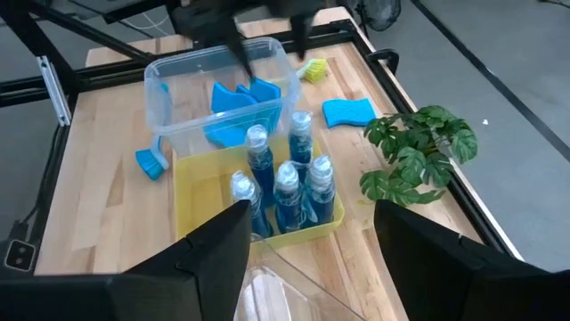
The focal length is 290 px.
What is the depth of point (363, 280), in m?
0.441
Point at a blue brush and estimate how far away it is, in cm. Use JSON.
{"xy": [151, 160], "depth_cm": 55.3}
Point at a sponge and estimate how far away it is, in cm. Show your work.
Location: (345, 111)
Edges: (324, 114), (373, 111)
Size in pixels = √((373 − 324)² + (114 − 111)²) = 49 px
Real size ≈ 10.5 cm
Distance = focal length × real size ÷ size in pixels = 290 × 10.5 ÷ 49 = 62.1 cm
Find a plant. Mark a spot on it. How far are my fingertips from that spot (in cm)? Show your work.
Where the fingertips would meet: at (318, 209), depth ≈ 10.9 cm
Plant: at (436, 130), depth ≈ 46.3 cm
Ahead = object depth − fingertip depth = 46.3 − 10.9 = 35.4 cm
Right of the fingertips ≈ 22.5 cm
Down from the fingertips ≈ -6.7 cm
Total distance = √(ahead² + right² + down²) = √(35.4² + 22.5² + (-6.7)²) = 42.5 cm
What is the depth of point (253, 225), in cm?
40.7
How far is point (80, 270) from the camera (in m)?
0.464
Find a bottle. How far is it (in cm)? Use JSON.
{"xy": [246, 191], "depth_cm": 35.6}
